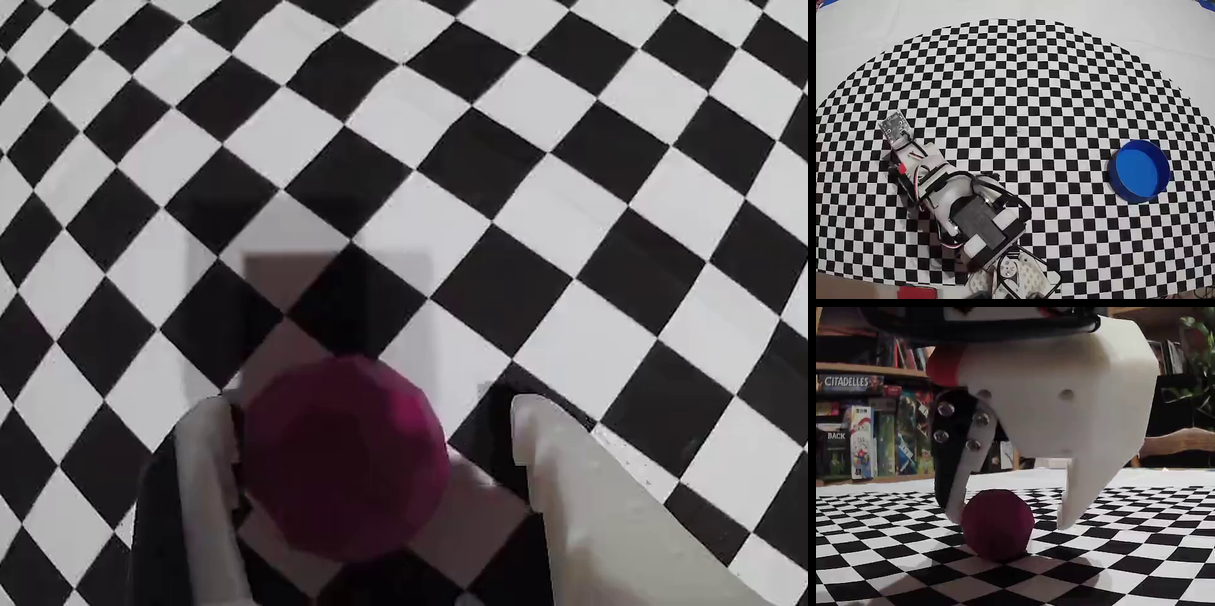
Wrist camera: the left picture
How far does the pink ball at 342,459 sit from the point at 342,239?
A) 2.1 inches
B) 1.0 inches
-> A
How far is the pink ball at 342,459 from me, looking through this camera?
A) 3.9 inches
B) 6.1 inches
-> A
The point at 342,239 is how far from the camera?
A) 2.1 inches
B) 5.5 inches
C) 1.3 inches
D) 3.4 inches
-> B
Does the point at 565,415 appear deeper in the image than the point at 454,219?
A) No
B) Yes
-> A
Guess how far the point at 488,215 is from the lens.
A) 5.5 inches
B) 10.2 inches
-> A
